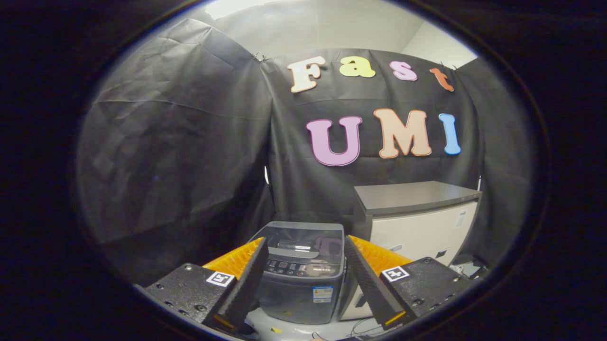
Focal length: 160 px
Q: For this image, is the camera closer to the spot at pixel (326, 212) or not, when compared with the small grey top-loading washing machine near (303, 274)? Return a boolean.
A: False
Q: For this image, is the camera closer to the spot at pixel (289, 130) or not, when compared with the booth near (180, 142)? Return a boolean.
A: False
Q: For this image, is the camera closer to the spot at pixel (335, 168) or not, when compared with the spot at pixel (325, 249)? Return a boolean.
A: False
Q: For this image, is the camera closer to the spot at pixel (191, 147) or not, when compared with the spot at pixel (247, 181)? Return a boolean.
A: True
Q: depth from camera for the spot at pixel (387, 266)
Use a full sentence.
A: The spot at pixel (387, 266) sits 8 centimetres from the camera.
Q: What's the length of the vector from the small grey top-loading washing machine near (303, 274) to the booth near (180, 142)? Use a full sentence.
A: The vector from the small grey top-loading washing machine near (303, 274) to the booth near (180, 142) has a length of 56 centimetres.
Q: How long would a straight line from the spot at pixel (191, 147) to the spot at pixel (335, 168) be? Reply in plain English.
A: Straight-line distance, the spot at pixel (191, 147) to the spot at pixel (335, 168): 71 centimetres.
